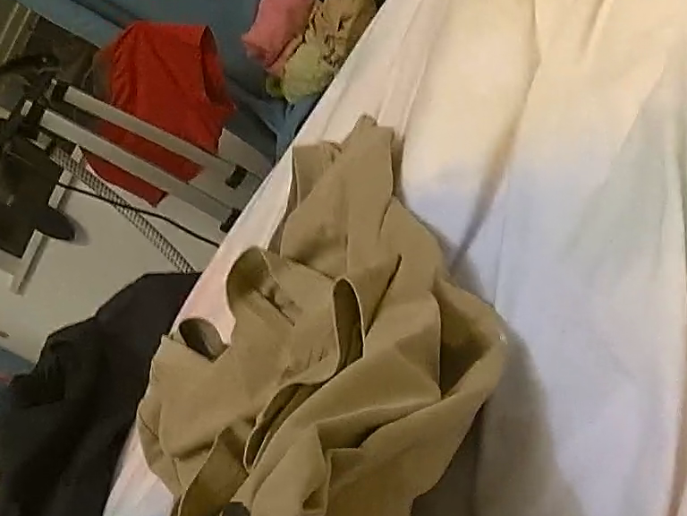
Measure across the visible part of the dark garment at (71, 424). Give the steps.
Physical size ≈ 12.7 cm
Endpoints: (2, 398), (123, 444)
Apparent size = √((123 − 2)² + (444 − 398)²) = 129 px
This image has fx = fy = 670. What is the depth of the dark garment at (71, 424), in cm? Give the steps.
Distance = focal length × physical size ÷ apparent size = 670 × 12.7 ÷ 129 = 66.0 cm
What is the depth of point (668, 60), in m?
0.228
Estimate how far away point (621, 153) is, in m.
0.238
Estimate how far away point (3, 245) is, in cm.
177.4
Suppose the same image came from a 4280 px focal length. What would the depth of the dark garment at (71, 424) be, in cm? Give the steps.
Distance = focal length × physical size ÷ apparent size = 4280 × 12.7 ÷ 129 = 421.4 cm
